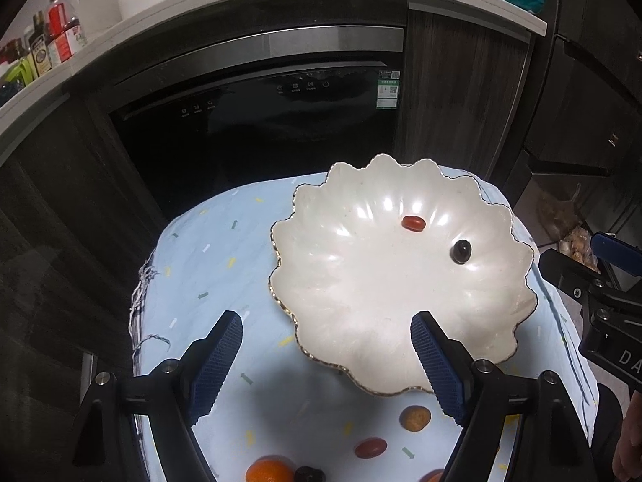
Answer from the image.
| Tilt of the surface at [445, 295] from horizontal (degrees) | 3° |
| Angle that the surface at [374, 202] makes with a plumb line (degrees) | 47° |
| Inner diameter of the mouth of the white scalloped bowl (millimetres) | 265 mm |
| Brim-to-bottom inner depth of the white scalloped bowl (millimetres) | 59 mm |
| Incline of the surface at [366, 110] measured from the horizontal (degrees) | 89° |
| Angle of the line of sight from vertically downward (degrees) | 37° |
